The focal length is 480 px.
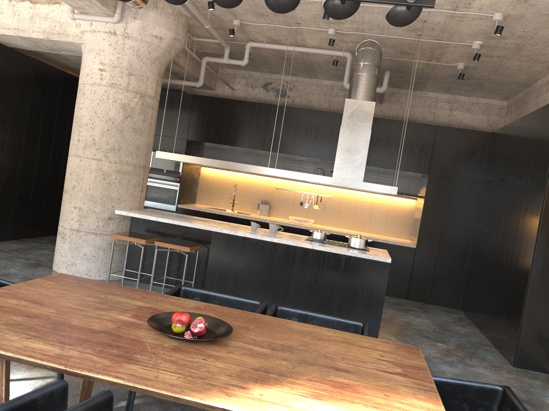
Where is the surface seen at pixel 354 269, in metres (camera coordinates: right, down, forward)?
(0.93, 0.76, 5.58)

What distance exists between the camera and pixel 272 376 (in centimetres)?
206

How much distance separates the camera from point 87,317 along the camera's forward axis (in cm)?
244

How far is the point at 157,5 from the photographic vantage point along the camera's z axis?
5.99 m

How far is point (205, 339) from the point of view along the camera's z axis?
93.5 inches

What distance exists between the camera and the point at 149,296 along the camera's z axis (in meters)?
3.02

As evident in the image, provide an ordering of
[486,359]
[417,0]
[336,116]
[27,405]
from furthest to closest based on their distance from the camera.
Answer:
[336,116], [486,359], [417,0], [27,405]

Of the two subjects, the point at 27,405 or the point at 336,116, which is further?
the point at 336,116

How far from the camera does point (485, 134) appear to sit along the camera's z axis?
25.9 feet

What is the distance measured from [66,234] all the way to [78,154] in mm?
1056

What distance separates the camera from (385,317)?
262 inches

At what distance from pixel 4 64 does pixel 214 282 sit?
4.68 meters

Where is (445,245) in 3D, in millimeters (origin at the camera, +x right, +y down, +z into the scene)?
(2883, 674, 8026)

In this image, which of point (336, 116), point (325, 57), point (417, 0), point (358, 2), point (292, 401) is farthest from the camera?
point (336, 116)

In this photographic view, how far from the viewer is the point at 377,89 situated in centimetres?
698

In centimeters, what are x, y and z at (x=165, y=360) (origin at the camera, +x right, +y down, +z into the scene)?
(-47, 67, 205)

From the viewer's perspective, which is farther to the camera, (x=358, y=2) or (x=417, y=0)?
(x=358, y=2)

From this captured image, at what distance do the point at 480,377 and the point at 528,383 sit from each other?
511 millimetres

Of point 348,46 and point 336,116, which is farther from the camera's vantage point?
point 336,116

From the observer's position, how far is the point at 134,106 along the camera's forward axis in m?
6.22

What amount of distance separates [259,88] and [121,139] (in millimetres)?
4102

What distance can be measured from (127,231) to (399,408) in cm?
486

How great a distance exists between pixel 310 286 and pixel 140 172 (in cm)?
278
